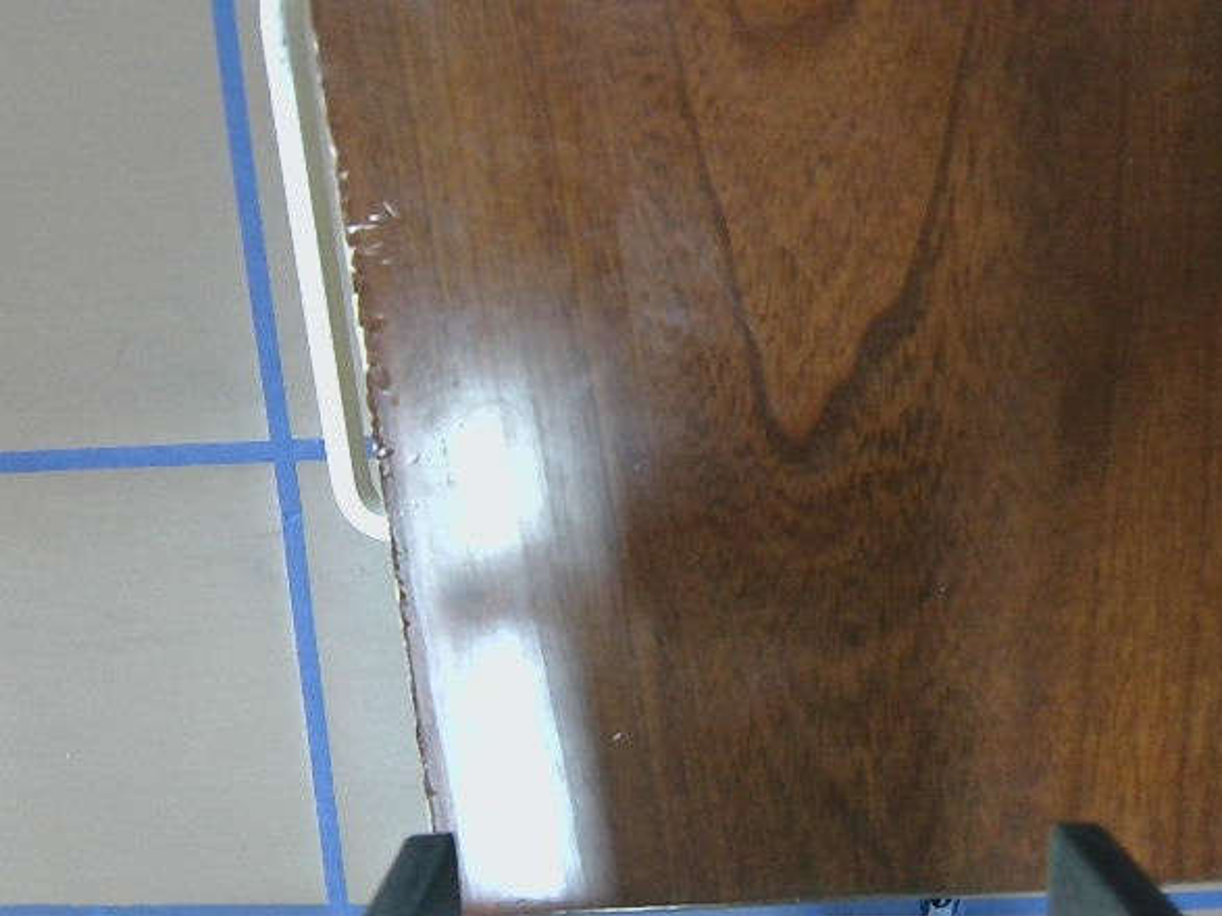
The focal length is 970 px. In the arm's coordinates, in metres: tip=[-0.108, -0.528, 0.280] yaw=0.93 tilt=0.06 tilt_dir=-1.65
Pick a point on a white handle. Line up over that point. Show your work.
White handle: at (315, 252)
Spot straight below the gripper: (740, 691)
Gap right in the picture ≈ -0.121 m
Gap up in the picture ≈ 0.113 m
Picture right, in the arm's axes = (cos(yaw), sin(yaw)) = (cos(0.93), sin(0.93)) = (0.598, 0.802)
Picture up, in the arm's axes = (-sin(yaw), cos(yaw)) = (-0.802, 0.598)
Move = gap right · picture right + gap up · picture up = -0.121 · (0.598, 0.802) + 0.113 · (-0.802, 0.598) = (-0.163, -0.029) m
New position = tip + move = (-0.108, -0.528) + (-0.163, -0.029) = (-0.271, -0.557) m
Distance to move = √((-0.163)² + (-0.029)²) = 0.166 m
Already lined up (within 0.02 m)? 0.166 ≥ 0.02, so no
